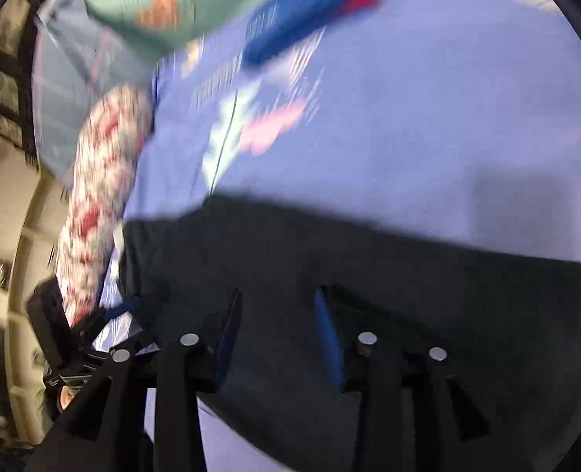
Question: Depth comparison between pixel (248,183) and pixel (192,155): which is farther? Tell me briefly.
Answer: Farther: pixel (192,155)

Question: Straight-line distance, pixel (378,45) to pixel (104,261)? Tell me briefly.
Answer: roughly 69.4 cm

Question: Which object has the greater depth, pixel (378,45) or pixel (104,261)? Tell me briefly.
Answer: My answer is pixel (104,261).

